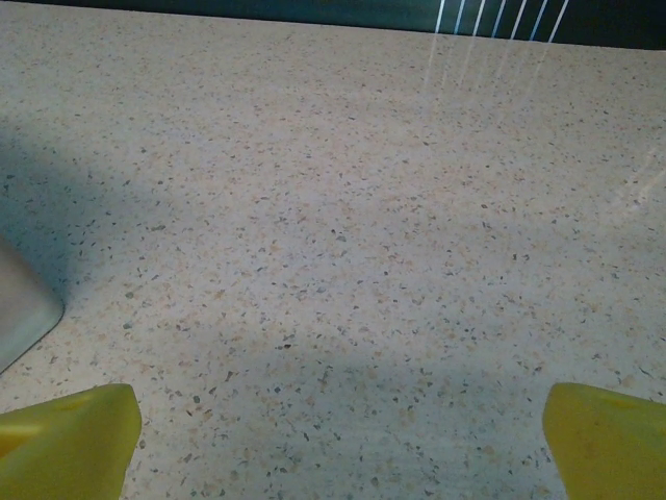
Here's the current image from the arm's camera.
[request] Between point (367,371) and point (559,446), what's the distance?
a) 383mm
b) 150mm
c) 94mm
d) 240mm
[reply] c
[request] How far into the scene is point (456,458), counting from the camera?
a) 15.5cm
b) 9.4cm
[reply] a
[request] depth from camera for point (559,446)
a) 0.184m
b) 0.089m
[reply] b
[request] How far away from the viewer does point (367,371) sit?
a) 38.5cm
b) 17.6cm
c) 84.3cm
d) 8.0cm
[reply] b
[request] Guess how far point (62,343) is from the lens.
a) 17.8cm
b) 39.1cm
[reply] a
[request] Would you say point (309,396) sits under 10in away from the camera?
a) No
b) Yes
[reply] b
